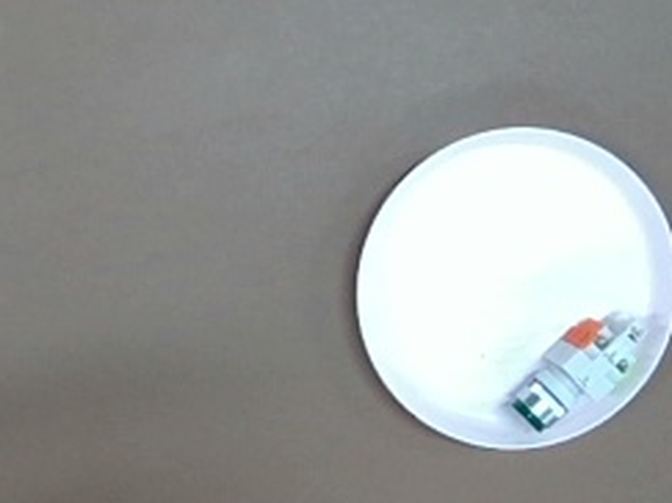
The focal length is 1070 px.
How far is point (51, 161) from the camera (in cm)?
61.7
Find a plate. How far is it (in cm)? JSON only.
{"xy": [521, 230], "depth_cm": 61.4}
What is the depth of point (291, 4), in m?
0.605
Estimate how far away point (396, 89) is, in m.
0.610
